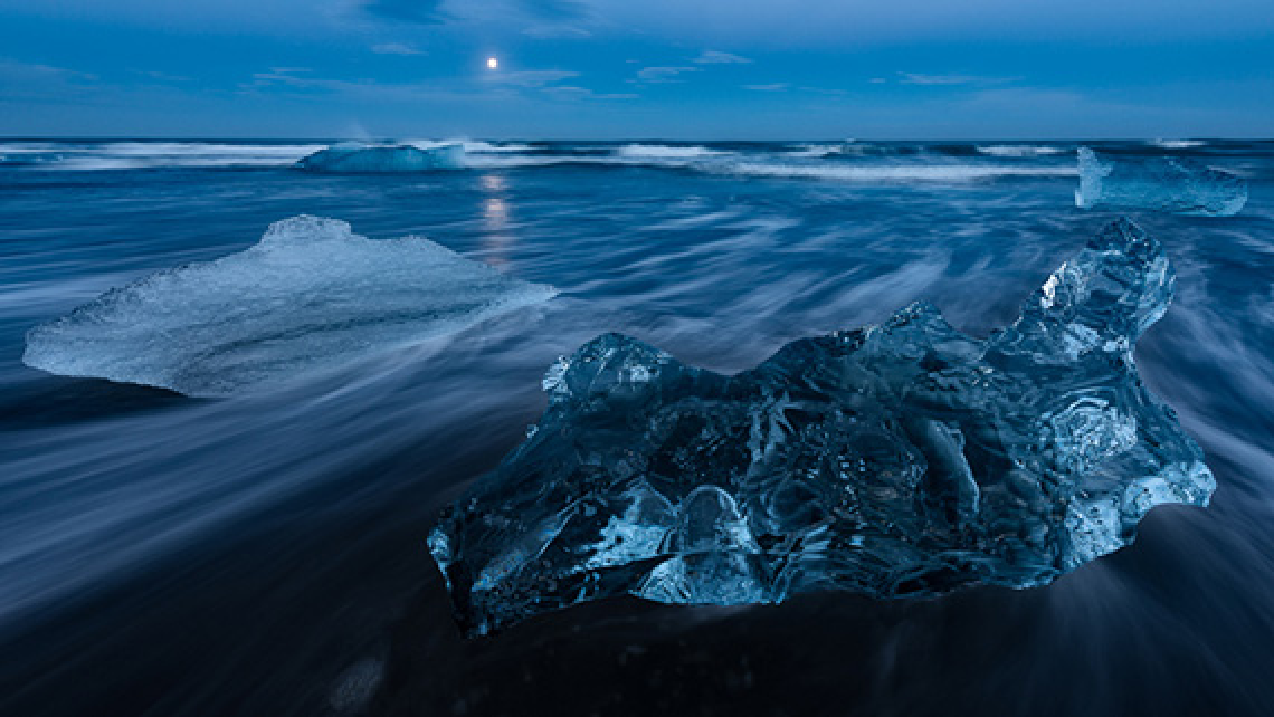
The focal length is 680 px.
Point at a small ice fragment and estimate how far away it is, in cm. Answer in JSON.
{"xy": [273, 311], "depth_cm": 176.9}
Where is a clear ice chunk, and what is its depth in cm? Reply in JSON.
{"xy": [839, 461], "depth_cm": 82.6}
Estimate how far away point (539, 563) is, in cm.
78.2
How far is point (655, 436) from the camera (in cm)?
86.2
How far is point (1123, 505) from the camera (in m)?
0.850
